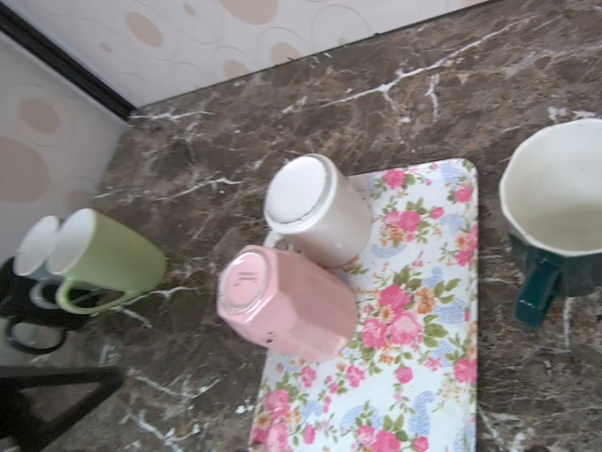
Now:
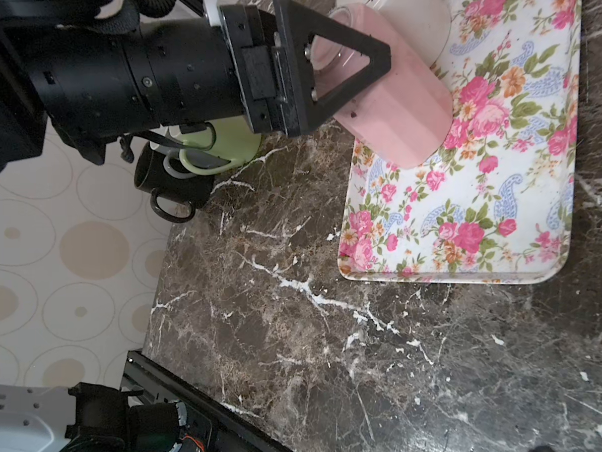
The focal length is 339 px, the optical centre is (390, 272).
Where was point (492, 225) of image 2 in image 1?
[407, 439]
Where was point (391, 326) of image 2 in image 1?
out of view
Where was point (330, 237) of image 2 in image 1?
[241, 410]
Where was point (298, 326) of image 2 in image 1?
out of view
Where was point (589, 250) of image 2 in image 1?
out of view
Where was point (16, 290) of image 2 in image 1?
out of view
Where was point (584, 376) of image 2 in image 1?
out of view
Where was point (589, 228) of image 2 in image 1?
out of view
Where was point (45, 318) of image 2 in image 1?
out of view
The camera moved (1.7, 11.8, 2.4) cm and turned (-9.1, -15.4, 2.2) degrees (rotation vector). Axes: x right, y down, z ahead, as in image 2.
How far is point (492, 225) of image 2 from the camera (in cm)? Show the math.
Match in image 1: (407, 439)
Lens distortion: small, but non-square pixels can throw off triangulation
Depth ≈ 26.4 cm
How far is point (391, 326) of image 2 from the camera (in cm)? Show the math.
Match in image 1: out of view, so can't triangulate
Depth ≈ 30.8 cm
